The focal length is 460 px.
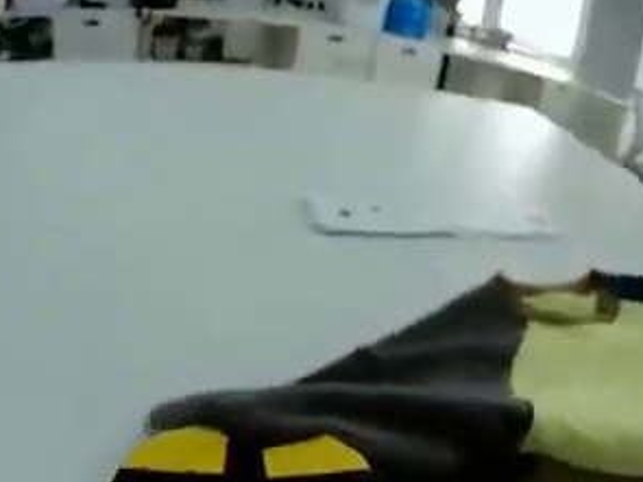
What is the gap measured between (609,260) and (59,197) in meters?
0.536

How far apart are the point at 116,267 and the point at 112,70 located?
1.931 ft

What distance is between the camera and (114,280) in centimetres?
26.8

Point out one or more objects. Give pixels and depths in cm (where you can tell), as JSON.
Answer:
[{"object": "flat white sheet", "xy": [430, 217], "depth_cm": 42.4}, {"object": "yellow panel", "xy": [635, 393]}]

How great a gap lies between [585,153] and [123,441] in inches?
36.14

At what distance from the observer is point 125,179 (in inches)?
15.08

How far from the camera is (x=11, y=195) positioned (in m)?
0.327

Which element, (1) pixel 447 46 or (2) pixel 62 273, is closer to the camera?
(2) pixel 62 273

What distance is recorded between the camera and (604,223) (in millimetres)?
513

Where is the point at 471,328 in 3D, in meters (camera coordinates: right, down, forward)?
(0.095, 0.054, 0.276)

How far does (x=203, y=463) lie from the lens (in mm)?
87

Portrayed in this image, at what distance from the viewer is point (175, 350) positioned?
0.233m

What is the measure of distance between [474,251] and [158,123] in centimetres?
38.0

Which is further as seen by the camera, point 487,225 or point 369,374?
point 487,225

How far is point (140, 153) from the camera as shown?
0.433 m

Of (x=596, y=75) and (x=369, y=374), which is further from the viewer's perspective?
(x=596, y=75)

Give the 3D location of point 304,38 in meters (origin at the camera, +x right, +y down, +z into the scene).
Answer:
(-0.059, -0.987, 2.115)

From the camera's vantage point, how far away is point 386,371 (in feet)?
0.748
